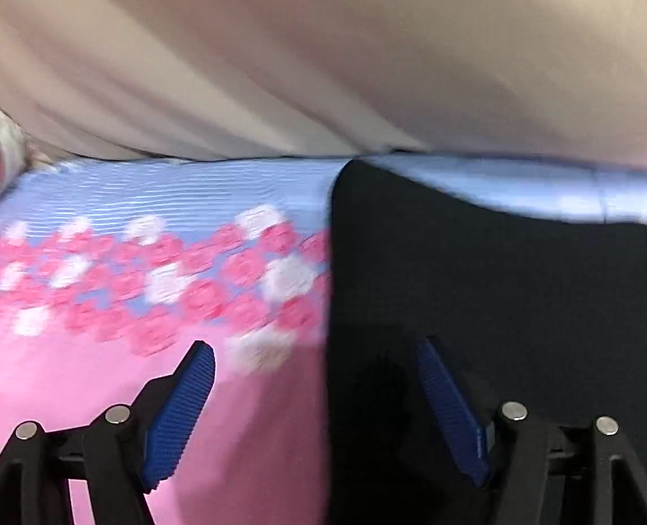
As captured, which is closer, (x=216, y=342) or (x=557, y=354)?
(x=557, y=354)

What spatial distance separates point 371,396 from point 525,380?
0.071 m

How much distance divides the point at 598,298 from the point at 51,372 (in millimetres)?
351

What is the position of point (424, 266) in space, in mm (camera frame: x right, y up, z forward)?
(51, -2, 173)

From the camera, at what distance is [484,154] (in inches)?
11.95

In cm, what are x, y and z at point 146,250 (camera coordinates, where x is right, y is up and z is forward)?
(-14.5, 0.9, 26.1)

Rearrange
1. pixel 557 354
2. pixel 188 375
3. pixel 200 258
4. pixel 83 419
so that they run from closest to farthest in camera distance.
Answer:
pixel 188 375 < pixel 557 354 < pixel 83 419 < pixel 200 258

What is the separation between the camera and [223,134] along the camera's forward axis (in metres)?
0.302

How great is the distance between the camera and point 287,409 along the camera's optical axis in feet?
0.572

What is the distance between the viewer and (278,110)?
0.905 feet

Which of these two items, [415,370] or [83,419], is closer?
[415,370]

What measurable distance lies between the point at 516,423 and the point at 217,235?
9.79 inches

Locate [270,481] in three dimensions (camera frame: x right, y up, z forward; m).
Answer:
(-0.025, -0.108, 0.146)

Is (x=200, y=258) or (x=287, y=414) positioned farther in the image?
(x=200, y=258)

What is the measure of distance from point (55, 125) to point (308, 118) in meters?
0.299

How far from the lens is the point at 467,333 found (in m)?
0.148

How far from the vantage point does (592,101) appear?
0.188 metres

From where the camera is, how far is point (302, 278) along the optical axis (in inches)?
9.36

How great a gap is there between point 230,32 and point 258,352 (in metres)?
0.216

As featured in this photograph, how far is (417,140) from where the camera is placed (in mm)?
291

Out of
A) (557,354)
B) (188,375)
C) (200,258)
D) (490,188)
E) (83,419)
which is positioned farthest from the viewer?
(490,188)

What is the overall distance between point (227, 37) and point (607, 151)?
358mm

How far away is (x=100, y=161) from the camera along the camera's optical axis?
0.361 metres
